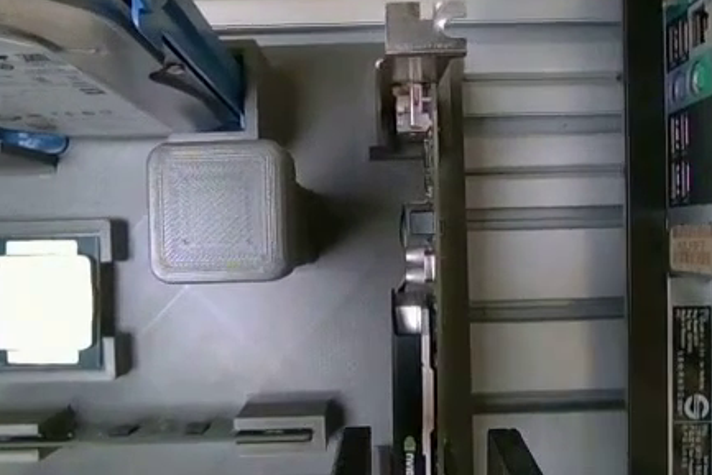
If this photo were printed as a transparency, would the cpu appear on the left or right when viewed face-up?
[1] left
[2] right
1

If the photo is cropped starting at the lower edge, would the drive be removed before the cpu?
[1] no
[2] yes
1

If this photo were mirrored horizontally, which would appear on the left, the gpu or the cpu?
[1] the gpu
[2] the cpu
1

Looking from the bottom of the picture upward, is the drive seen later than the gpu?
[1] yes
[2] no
1

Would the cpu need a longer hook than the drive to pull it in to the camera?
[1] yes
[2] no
1

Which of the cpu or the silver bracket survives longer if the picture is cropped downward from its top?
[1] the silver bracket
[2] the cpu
2

